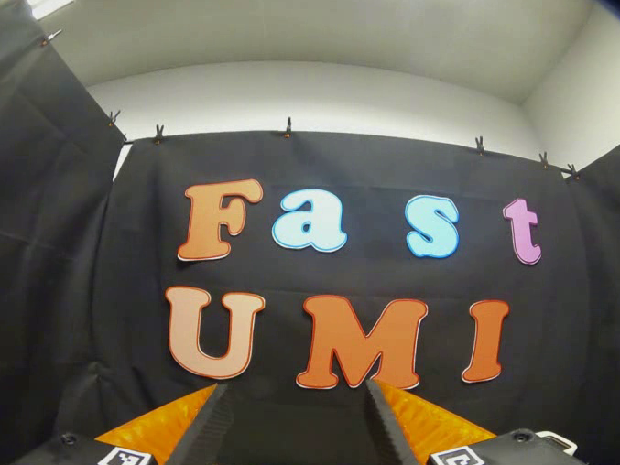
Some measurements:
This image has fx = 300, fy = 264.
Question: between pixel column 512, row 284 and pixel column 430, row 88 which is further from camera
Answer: Pixel column 430, row 88

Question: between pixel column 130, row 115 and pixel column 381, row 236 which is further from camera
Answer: Pixel column 130, row 115

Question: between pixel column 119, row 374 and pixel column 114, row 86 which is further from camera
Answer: Pixel column 114, row 86

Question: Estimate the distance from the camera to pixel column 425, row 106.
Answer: About 194 centimetres

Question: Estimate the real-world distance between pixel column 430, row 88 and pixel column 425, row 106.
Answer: About 30 centimetres

